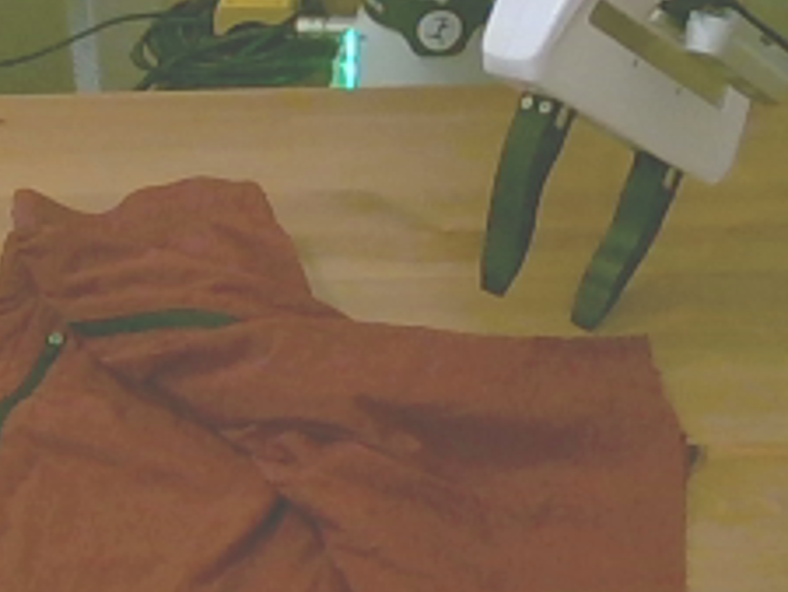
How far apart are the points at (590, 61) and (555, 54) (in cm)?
2.8
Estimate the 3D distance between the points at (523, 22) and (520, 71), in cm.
2.4
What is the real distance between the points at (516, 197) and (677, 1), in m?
0.130
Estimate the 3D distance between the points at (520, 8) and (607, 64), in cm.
5.8
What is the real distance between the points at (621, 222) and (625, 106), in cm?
8.0
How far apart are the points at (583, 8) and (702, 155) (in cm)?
14.4
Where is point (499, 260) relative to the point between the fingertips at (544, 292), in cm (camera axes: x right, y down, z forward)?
-3.1, -1.8, -3.2
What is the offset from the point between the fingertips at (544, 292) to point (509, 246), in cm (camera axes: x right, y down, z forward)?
-2.6, -2.6, -3.6
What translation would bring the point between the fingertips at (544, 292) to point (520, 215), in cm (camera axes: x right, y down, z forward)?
-2.1, -4.2, -3.9
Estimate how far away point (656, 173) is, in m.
0.743
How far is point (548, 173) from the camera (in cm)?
68.5
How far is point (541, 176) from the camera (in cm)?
68.2
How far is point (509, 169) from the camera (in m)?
0.693
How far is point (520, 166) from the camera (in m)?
0.688
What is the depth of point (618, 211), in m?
0.754
